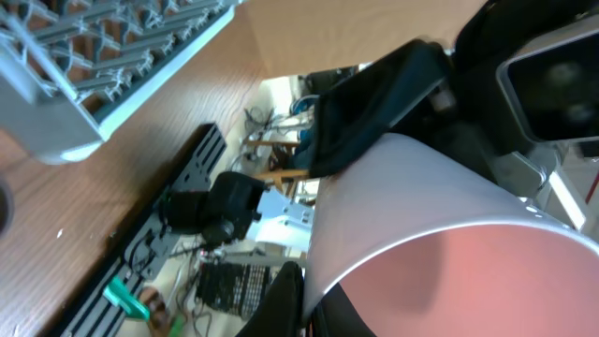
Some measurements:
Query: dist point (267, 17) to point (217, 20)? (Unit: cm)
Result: 21.1 cm.
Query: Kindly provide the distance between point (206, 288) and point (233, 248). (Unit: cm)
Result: 30.9 cm.
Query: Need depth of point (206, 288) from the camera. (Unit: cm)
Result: 183.5 cm.
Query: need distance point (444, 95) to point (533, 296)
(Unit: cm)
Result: 9.8 cm.
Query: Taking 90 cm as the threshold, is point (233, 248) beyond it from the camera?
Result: Yes.
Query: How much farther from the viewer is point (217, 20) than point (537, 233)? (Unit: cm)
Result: 50.6 cm.
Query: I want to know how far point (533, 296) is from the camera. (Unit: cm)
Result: 8.9 cm.
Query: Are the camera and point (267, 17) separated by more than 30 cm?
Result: Yes.
